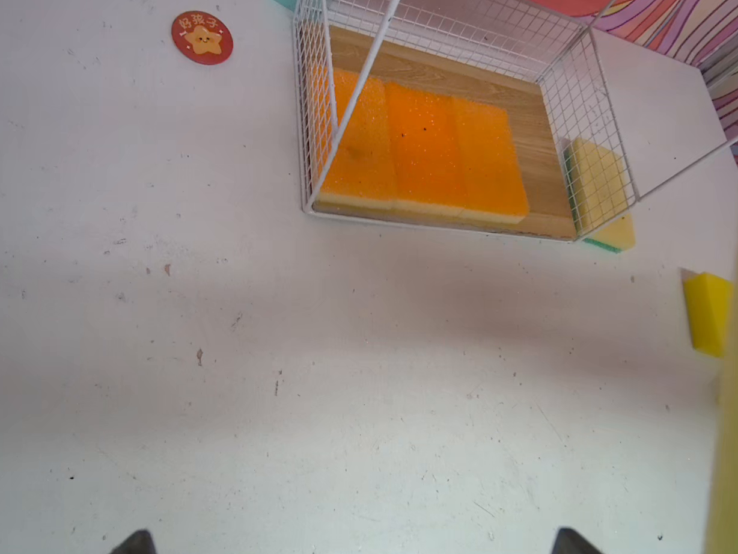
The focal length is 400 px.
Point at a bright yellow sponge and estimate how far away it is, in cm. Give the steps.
Location: (707, 290)
Endpoints: (699, 351), (710, 273)
Size in pixels = sqrt((710 - 699)**2 + (351 - 273)**2) = 79 px
Actual size ~ 8.7 cm
Distance from the camera = focal length * actual size / size in pixels = 400 * 8.7 / 79 = 44.1 cm
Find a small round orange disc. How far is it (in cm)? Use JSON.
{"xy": [202, 37], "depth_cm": 34.5}
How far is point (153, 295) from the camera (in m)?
0.279
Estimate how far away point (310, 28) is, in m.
0.372
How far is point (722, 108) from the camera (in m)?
0.701
